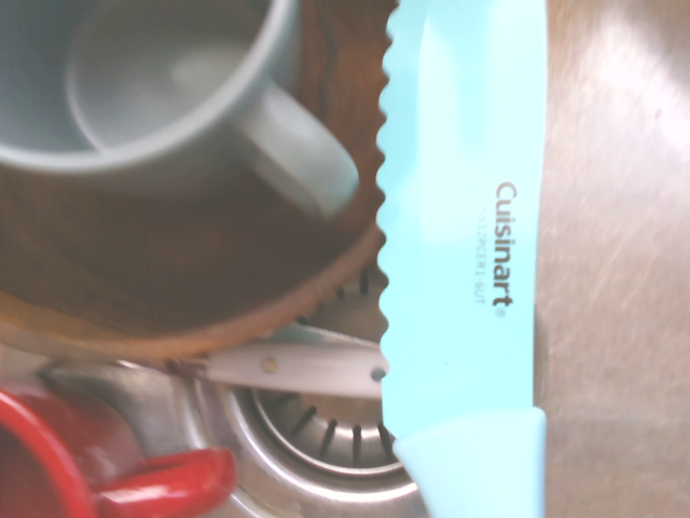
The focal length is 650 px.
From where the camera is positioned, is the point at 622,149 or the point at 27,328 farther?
the point at 622,149

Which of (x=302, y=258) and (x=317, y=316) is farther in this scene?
(x=317, y=316)

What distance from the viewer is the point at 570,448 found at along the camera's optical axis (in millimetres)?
215

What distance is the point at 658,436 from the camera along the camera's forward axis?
0.215m

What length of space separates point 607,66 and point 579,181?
4.2 centimetres

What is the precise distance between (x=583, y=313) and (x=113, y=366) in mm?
158

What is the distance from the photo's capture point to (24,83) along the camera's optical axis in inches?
7.22

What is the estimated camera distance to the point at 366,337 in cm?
23.6

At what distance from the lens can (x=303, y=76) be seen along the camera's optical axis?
8.54 inches

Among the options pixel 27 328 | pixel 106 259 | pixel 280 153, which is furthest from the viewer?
pixel 106 259

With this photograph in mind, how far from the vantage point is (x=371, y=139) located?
206 mm

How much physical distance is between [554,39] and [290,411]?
0.160 m

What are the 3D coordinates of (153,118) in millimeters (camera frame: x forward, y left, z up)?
(209, 61, 43)

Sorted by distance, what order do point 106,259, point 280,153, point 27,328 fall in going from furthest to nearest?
point 106,259 → point 27,328 → point 280,153

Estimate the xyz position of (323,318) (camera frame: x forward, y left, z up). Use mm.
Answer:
(238, 8, -24)

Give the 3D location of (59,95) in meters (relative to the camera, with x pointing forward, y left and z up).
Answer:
(0.201, 0.087, 0.048)

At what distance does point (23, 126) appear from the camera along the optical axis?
0.171 metres

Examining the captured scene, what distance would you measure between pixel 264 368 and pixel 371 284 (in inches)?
1.97

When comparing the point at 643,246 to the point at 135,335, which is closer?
the point at 135,335

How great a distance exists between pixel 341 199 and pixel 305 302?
30 mm

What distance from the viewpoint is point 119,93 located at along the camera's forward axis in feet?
0.687

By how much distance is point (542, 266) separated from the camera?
0.223 m
